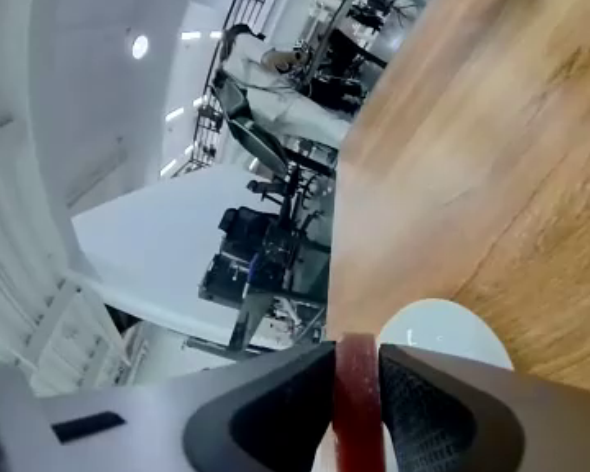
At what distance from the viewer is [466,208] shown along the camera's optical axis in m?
0.172

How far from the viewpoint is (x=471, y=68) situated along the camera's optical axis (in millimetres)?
214

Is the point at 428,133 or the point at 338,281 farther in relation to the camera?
the point at 338,281

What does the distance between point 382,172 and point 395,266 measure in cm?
19.1

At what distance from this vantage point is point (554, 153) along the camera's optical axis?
0.098m

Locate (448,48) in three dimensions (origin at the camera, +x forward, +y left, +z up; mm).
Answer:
(285, -228, 307)

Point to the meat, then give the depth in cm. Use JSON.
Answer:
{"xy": [358, 423], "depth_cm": 8.3}

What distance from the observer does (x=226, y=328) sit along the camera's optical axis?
261.5cm

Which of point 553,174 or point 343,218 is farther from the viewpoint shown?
point 343,218

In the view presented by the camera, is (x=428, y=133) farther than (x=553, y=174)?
Yes

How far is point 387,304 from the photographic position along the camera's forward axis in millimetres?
243

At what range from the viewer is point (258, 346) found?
2248mm

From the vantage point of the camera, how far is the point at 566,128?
0.091 meters

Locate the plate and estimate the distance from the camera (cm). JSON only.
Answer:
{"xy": [451, 330], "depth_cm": 13.9}

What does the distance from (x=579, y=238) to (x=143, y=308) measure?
3244 mm

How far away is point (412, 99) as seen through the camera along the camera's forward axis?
1.183ft

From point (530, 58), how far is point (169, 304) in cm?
314.3

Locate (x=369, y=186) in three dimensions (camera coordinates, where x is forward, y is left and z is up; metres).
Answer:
(0.420, -0.130, 0.090)

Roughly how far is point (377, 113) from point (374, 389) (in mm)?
596
